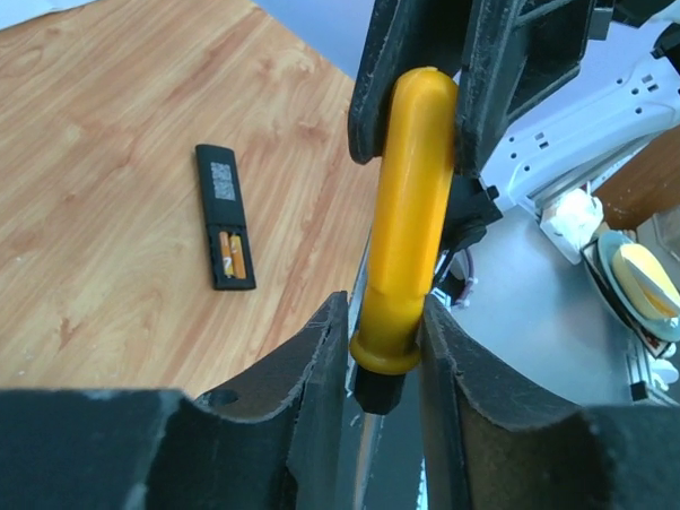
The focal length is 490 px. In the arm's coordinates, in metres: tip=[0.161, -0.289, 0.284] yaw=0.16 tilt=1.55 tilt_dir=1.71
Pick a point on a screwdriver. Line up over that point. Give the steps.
Screwdriver: pixel (413, 193)
Spot straight below the gripper: (157, 472)
Error right in the image ≈ -0.019 m, after correcting for the viewing angle (in raw pixels, the point is right of the landing spot)
Error up in the image ≈ 0.002 m
Image right, in the arm's axes = (cos(yaw), sin(yaw)) = (cos(0.16), sin(0.16)) = (0.987, 0.159)
Image up, in the arm's axes = (-sin(yaw), cos(yaw)) = (-0.159, 0.987)
Move = error right × image right + error up × image up = -0.019 × (0.987, 0.159) + 0.002 × (-0.159, 0.987) = (-0.019, -0.001) m
New position = tip + move = (0.161, -0.289) + (-0.019, -0.001) = (0.142, -0.290) m
Distance to move = √((-0.019)² + (-0.001)²) = 0.019 m
Lined up already (within 0.02 m)? 0.019 < 0.02, so yes
